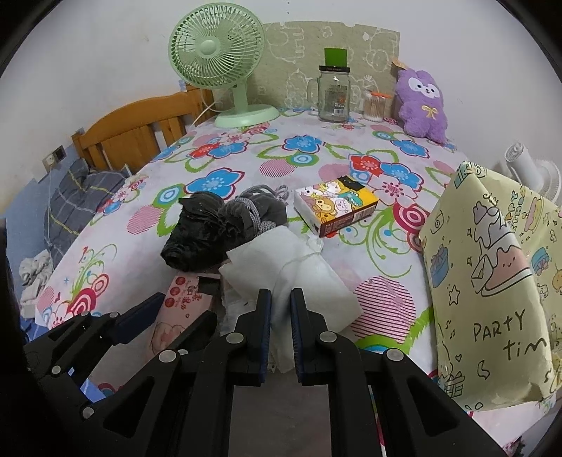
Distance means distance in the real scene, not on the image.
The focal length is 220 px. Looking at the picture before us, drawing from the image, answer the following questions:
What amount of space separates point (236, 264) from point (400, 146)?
392 millimetres

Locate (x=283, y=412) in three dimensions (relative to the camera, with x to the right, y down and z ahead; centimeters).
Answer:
(0.3, 10.8, 10.6)

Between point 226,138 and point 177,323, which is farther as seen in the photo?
point 226,138

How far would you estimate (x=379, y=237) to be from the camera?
19.7 cm

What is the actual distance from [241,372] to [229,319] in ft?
0.249

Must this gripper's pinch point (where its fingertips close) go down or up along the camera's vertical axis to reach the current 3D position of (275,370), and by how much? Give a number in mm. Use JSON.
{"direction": "down", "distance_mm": 49}

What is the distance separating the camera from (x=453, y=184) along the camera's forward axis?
0.115m

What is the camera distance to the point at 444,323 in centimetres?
10.9

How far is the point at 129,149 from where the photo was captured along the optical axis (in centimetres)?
73.1

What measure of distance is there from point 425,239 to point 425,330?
78mm

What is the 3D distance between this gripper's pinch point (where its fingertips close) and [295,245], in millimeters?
42

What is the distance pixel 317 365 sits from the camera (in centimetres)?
6.8

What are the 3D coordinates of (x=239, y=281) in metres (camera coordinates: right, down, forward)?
(-0.026, 0.026, 0.137)

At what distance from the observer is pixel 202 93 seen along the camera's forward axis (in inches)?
20.62

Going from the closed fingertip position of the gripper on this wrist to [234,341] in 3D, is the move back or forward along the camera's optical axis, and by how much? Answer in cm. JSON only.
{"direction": "back", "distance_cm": 5.3}

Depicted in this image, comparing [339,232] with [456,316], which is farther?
[339,232]

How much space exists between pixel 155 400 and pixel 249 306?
3.64 inches

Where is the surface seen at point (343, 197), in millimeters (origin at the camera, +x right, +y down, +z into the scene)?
(62, -43, 201)

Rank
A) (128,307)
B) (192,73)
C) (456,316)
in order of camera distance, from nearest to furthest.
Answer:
1. (456,316)
2. (128,307)
3. (192,73)

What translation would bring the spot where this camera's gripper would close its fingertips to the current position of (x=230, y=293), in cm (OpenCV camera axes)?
(-3.5, 0.0, 1.6)

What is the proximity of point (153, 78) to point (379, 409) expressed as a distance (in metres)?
0.926

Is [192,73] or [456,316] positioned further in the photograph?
[192,73]

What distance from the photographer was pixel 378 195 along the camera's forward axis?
0.794ft

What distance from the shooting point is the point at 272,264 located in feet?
0.458

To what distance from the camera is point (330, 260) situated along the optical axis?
184 millimetres

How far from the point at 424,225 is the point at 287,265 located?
13.1cm

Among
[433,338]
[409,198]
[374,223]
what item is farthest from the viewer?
[409,198]
